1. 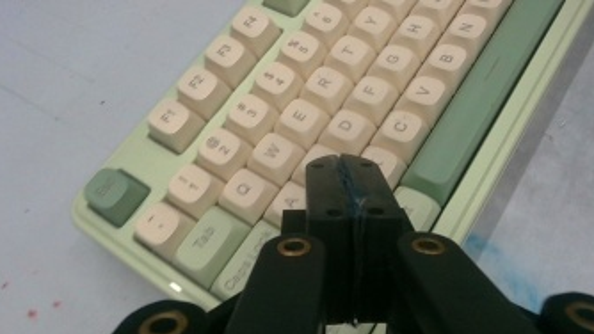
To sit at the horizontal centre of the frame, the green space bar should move left.
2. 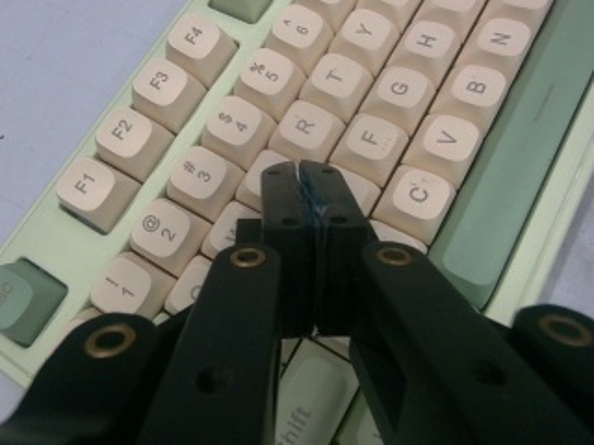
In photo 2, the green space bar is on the right.
